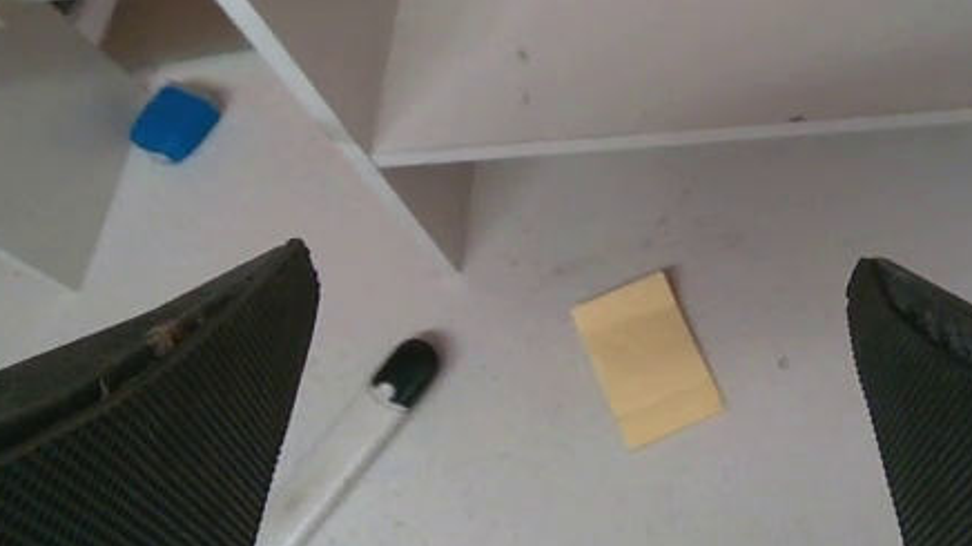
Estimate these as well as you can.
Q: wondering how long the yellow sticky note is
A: 75 mm
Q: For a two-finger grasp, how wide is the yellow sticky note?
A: 49 mm
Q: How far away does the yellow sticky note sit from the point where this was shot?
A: 427 mm
